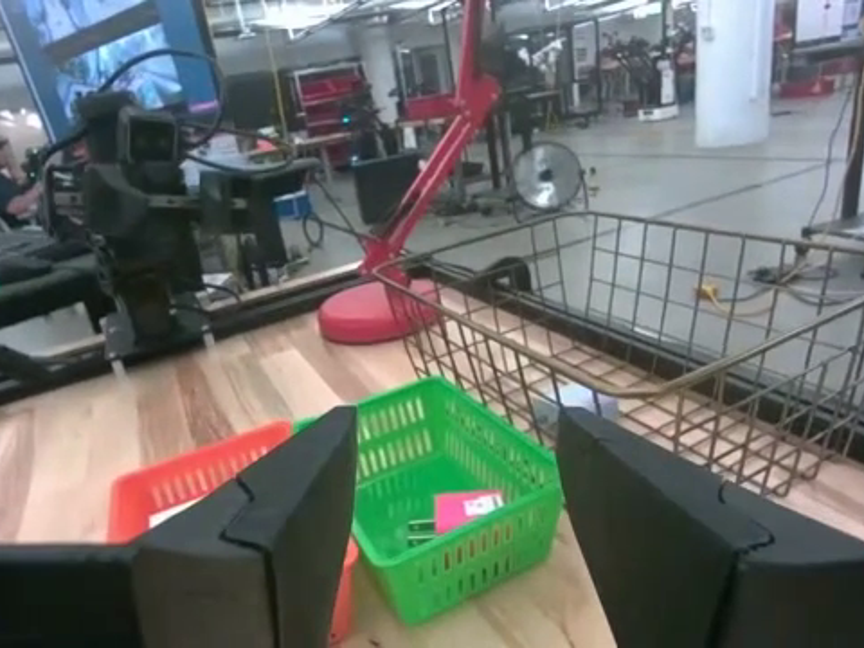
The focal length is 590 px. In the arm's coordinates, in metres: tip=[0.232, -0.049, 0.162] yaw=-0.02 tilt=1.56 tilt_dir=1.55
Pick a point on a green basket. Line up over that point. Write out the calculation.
Green basket: pixel (440, 447)
Spot straight below the gripper: below the image
Gap right in the image ≈ -0.006 m
Gap up in the image ≈ 0.262 m
Image right, in the arm's axes = (cos(yaw), sin(yaw)) = (cos(-0.02), sin(-0.02)) = (1.000, -0.020)
Image up, in the arm's axes = (-sin(yaw), cos(yaw)) = (0.020, 1.000)
Move = gap right * image right + gap up * image up = -0.006 * (1.000, -0.020) + 0.262 * (0.020, 1.000) = (-0.001, 0.262) m
Target = tip + move = (0.232, -0.049) + (-0.001, 0.262) = (0.231, 0.213) m
Length of the move = sqrt((-0.001)^2 + 0.262^2) = 0.262 m
Lined up before the move (within 0.02 m)? 0.262 >= 0.02, so no
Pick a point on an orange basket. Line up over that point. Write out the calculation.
Orange basket: pixel (179, 479)
Spot straight below the gripper: below the image
Gap right in the image ≈ -0.169 m
Gap up in the image ≈ 0.209 m
Image right, in the arm's axes = (cos(yaw), sin(yaw)) = (cos(-0.02), sin(-0.02)) = (1.000, -0.020)
Image up, in the arm's axes = (-sin(yaw), cos(yaw)) = (0.020, 1.000)
Move = gap right * image right + gap up * image up = -0.169 * (1.000, -0.020) + 0.209 * (0.020, 1.000) = (-0.165, 0.212) m
Target = tip + move = (0.232, -0.049) + (-0.165, 0.212) = (0.067, 0.163) m
Length of the move = sqrt((-0.165)^2 + 0.212^2) = 0.269 m
Lined up before the move (within 0.02 m)? 0.269 >= 0.02, so no
